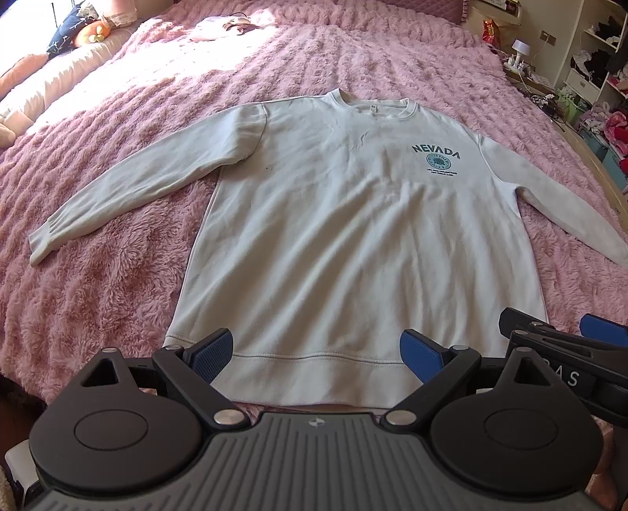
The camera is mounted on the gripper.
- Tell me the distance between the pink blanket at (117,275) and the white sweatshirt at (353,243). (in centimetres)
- 29.8cm.
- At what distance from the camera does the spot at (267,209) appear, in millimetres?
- 373mm.
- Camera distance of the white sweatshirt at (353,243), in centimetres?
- 34.1cm.
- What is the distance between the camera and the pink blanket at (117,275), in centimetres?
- 31.1cm.
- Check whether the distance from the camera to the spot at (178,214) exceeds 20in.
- Nope.
